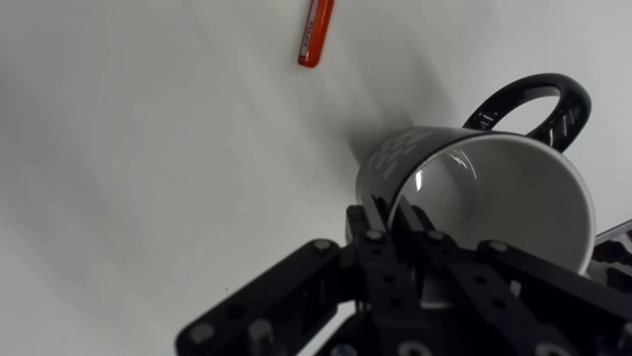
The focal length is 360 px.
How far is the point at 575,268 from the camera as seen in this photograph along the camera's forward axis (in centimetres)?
15.6

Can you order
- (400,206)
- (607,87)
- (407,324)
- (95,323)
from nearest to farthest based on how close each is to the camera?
1. (407,324)
2. (400,206)
3. (607,87)
4. (95,323)

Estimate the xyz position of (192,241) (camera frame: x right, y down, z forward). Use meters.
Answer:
(-0.111, 0.055, 0.323)

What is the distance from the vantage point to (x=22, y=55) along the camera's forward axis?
28.5 cm

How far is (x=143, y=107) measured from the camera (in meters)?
0.29

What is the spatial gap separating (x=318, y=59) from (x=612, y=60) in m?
0.21

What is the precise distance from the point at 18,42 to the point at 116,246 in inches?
7.15

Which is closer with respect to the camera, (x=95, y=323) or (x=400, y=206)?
(x=400, y=206)

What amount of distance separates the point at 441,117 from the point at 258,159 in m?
0.15

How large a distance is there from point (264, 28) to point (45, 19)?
6.63 inches

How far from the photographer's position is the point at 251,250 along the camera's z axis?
323mm

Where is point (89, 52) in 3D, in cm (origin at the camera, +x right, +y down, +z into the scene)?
(-17.6, -9.8, 28.1)

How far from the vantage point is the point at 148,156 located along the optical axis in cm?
30.2

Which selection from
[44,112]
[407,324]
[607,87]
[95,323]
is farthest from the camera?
[95,323]

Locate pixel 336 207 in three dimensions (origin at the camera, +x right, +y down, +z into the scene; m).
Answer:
(0.016, 0.024, 0.305)

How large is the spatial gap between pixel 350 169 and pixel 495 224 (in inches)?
4.77

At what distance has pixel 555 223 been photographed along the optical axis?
16.6 cm

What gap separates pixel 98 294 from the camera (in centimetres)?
34.8

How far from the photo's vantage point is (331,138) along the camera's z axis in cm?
28.8

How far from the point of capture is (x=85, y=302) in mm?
352

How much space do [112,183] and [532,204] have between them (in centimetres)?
31.2

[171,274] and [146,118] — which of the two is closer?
[146,118]

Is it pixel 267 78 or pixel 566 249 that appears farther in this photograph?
pixel 267 78
